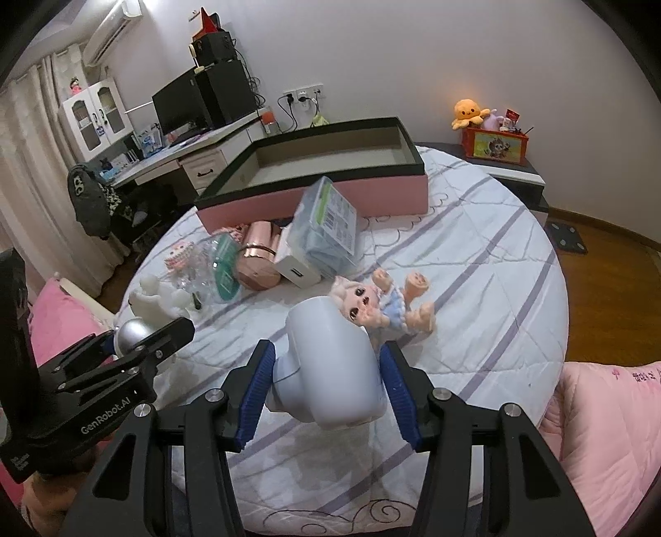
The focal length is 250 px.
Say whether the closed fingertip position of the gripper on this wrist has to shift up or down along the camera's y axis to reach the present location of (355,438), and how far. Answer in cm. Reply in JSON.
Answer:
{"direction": "down", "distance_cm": 5.7}

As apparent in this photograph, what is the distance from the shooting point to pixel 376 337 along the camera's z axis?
0.548 ft

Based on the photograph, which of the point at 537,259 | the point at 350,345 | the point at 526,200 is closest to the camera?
the point at 350,345

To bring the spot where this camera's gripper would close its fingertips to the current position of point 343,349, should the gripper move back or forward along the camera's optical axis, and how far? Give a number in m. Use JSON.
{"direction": "back", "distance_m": 0.031}

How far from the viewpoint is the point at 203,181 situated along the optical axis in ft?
3.843

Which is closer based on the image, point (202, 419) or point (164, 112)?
point (202, 419)

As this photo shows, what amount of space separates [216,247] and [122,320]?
0.189 m

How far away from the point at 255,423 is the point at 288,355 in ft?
0.125

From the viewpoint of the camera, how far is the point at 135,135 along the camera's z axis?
1.588 m

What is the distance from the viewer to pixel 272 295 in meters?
0.230

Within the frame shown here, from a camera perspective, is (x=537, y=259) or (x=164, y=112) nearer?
(x=537, y=259)

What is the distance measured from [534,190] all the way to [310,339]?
1.287 metres

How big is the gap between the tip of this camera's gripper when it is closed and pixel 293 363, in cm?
2.8

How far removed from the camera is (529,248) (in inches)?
7.57

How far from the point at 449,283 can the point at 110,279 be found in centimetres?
278.6

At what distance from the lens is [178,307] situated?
16.1 centimetres

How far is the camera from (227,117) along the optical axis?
1068 mm

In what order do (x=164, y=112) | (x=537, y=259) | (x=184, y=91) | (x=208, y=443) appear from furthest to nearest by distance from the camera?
(x=164, y=112), (x=184, y=91), (x=537, y=259), (x=208, y=443)

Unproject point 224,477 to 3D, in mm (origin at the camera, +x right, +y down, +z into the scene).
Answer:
(-25, 48, 45)

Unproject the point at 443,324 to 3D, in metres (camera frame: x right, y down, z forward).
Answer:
(0.085, 0.030, 0.169)

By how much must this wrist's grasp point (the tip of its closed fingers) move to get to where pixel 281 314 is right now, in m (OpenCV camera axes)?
(-0.038, -0.010, 0.083)

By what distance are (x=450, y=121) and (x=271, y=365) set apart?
147.2 centimetres

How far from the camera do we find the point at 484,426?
0.060m

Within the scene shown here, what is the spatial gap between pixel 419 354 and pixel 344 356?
0.286 ft

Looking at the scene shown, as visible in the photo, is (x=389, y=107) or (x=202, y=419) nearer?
(x=202, y=419)

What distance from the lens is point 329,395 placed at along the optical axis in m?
0.089

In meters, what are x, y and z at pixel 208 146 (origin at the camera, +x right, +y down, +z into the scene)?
(-0.572, -0.668, 1.020)
